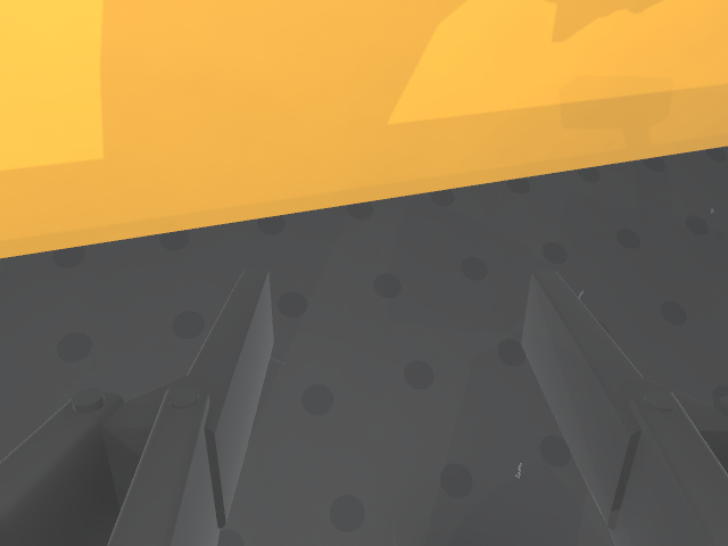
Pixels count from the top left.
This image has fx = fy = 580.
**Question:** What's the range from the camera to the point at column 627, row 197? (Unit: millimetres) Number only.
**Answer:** 305

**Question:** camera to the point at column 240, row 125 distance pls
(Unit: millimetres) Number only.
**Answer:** 318

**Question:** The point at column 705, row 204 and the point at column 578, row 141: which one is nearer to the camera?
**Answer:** point at column 705, row 204

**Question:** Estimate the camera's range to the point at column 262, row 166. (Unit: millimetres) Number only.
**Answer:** 352

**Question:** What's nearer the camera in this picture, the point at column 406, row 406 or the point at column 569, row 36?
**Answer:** point at column 406, row 406

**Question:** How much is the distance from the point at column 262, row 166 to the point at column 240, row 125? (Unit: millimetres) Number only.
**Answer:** 38

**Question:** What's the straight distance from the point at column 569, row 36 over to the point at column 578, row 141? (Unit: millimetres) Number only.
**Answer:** 111

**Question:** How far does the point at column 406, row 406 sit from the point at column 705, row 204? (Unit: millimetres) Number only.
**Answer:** 206

